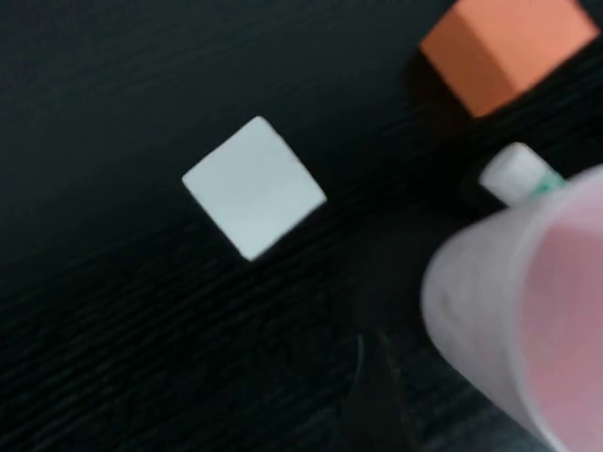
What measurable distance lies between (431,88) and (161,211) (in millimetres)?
119

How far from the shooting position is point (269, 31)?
0.761 ft

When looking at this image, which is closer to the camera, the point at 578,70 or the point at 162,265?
the point at 162,265

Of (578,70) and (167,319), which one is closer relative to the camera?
(167,319)

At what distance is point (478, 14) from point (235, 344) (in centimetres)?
14.5

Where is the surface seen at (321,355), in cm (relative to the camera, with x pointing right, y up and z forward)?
(0.7, -4.7, 21.5)

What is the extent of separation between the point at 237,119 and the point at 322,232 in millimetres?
55

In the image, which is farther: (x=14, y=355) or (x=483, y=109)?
(x=483, y=109)

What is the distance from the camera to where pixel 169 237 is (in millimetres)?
215

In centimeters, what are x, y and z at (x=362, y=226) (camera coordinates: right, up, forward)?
(2.3, 0.2, 22.3)

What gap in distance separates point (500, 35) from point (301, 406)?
5.87 inches

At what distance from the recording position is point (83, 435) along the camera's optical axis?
0.661ft

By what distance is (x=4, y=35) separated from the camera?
220 millimetres

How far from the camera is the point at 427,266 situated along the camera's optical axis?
0.224 metres

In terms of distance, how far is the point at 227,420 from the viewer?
0.208m

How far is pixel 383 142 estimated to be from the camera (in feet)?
0.753

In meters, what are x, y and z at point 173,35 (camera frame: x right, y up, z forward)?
(-0.051, 0.077, 0.227)

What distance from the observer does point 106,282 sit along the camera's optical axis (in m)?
0.210

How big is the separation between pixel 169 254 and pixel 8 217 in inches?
2.31

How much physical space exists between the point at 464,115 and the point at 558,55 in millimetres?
44

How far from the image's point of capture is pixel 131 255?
0.696ft
